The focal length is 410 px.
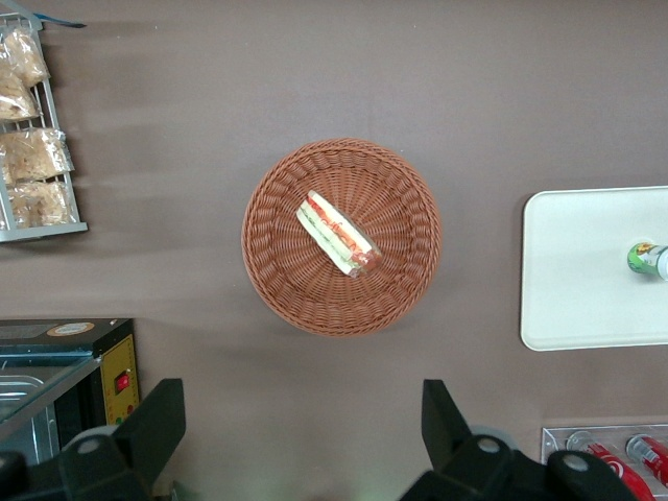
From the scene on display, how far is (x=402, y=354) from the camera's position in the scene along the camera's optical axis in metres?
0.663

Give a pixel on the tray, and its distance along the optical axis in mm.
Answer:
(585, 271), 650 mm

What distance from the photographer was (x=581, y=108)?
0.611 m

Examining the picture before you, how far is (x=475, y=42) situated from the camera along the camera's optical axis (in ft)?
1.946

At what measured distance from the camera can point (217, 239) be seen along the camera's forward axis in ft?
2.063

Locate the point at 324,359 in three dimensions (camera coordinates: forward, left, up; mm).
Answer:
(658, 21, -168)

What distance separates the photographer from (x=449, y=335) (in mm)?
660

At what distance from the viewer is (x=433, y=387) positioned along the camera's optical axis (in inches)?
5.29

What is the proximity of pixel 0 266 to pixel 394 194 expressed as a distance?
1.790 ft

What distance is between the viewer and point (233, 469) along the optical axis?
683 millimetres

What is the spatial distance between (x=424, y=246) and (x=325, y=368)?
256 mm

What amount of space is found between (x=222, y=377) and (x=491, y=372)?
0.445 meters

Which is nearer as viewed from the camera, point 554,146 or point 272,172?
point 272,172

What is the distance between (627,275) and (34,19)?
95.7cm

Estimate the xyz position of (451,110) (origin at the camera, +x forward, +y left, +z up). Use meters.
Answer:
(0.607, -0.172, 0.219)

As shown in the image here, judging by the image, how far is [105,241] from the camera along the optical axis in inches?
24.66

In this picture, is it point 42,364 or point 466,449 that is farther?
point 42,364

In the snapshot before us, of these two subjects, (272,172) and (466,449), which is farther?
(272,172)
